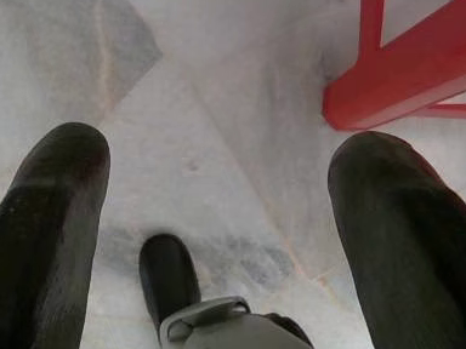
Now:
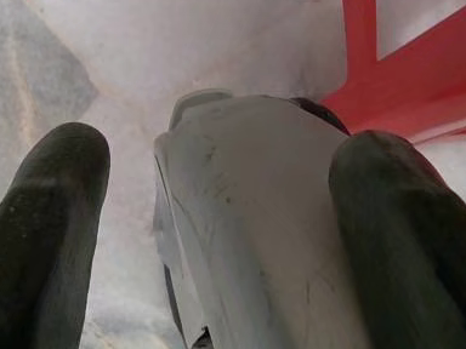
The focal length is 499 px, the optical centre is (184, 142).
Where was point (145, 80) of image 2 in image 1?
[199, 49]
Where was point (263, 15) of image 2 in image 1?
[298, 8]
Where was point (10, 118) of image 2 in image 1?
[91, 67]
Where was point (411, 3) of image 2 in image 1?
[417, 11]
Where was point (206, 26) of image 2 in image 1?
[252, 12]
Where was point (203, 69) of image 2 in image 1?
[245, 46]
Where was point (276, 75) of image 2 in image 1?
[302, 57]
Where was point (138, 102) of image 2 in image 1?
[192, 66]
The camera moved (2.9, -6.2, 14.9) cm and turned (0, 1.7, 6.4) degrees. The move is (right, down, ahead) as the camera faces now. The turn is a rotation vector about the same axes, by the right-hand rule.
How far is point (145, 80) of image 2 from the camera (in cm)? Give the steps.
Match in image 1: (199, 49)
Lens distortion: small
Corrected for the turn = (199, 49) rotated by (0, -1.7, -6.4) degrees = (174, 49)
Shift in y = 49 − 80 = -31 px
Pixels from centre = 49 − 142 = -93 px
Depth = (focal length × move down − pixels from centre × move ahead) ÷ shift = (499 × (-6.2) − (-93) × 14.9) ÷ (-31) = (-3093.8 − (-1385.7)) ÷ (-31) = -1708.1 ÷ (-31) = 55.1 cm
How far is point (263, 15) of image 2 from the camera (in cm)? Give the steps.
Match in image 1: (298, 8)
Lens distortion: small
Corrected for the turn = (298, 8) rotated by (0, -1.7, -6.4) degrees = (267, -2)
Shift in y = -2 − 15 = -17 px
Pixels from centre = -2 − 142 = -144 px
Depth = (focal length × move down − pixels from centre × move ahead) ÷ shift = (499 × (-6.2) − (-144) × 14.9) ÷ (-17) = (-3093.8 − (-2145.6)) ÷ (-17) = -948.2 ÷ (-17) = 55.8 cm
